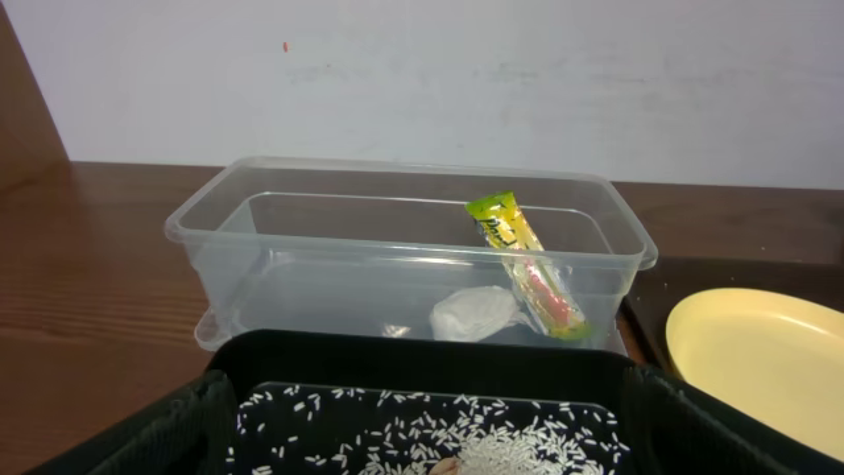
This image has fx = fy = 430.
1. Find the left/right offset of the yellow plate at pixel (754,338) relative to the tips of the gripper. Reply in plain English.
Measured sideways from the fingers, the position of the yellow plate is 26 cm to the right.
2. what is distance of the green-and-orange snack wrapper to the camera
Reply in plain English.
In this image, the depth of the green-and-orange snack wrapper is roughly 34 cm.
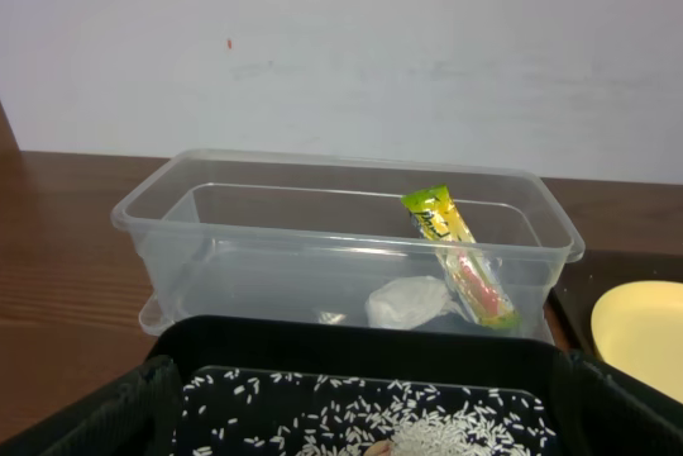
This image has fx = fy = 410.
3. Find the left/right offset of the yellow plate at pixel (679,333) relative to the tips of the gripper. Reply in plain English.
Measured sideways from the fingers, the position of the yellow plate is 26 cm to the right.
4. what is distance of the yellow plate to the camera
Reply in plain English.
In this image, the depth of the yellow plate is roughly 33 cm.
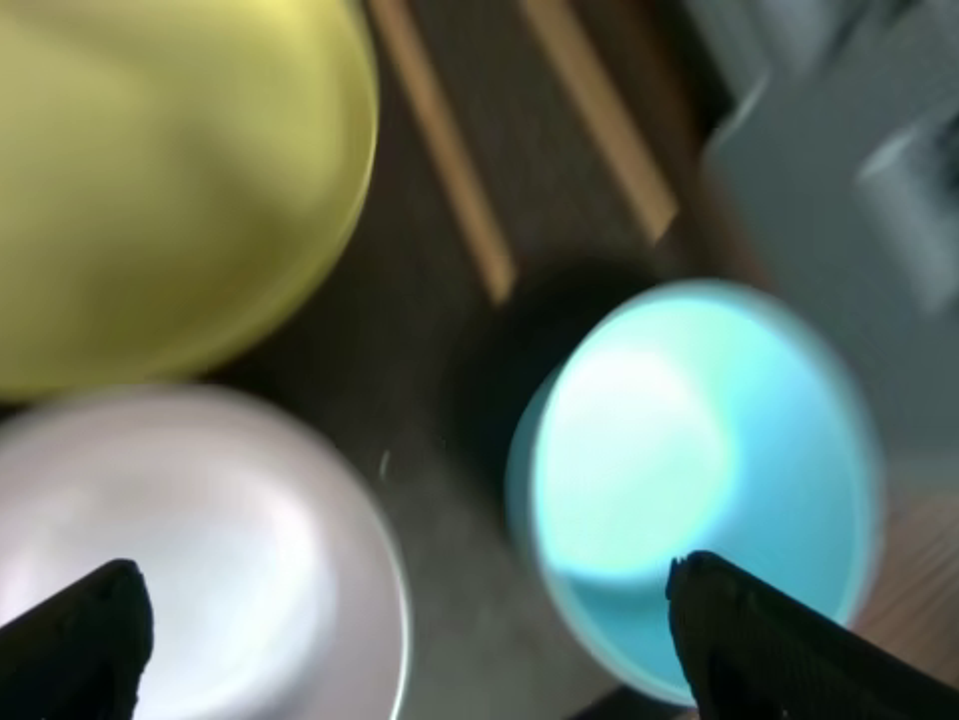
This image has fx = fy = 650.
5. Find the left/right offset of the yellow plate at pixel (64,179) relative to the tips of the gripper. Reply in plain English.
Measured sideways from the fingers, the position of the yellow plate is 11 cm to the left.
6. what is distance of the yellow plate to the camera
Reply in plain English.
In this image, the depth of the yellow plate is roughly 20 cm.
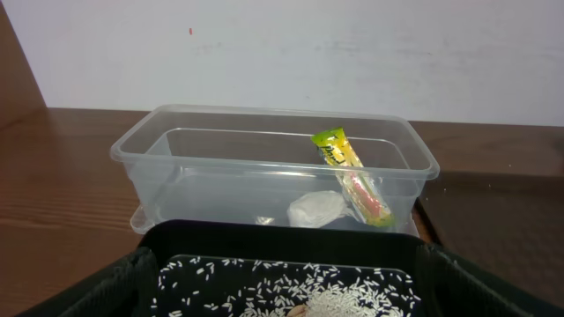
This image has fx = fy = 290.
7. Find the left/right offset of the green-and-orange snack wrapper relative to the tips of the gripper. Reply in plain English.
Measured sideways from the fingers, the position of the green-and-orange snack wrapper is 5 cm to the right.
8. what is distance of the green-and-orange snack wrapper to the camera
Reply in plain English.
In this image, the depth of the green-and-orange snack wrapper is roughly 34 cm.
